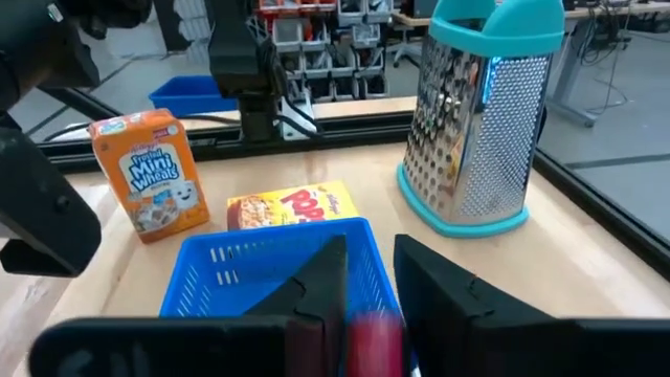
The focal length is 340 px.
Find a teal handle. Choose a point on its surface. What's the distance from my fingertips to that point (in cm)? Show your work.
Where the fingertips would meet: at (369, 247), depth ≈ 10.9 cm
Teal handle: at (521, 31), depth ≈ 25.3 cm
Forward = object depth - fingertip depth = 25.3 - 10.9 = 14.4 cm
Right of the fingertips ≈ 13.0 cm
Down from the fingertips ≈ -13.8 cm
Distance = √(forward² + right² + down²) = √(14.4² + 13.0² + (-13.8)²) = 23.8 cm
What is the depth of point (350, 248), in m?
0.29
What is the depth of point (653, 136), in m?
2.29
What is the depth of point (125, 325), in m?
0.03
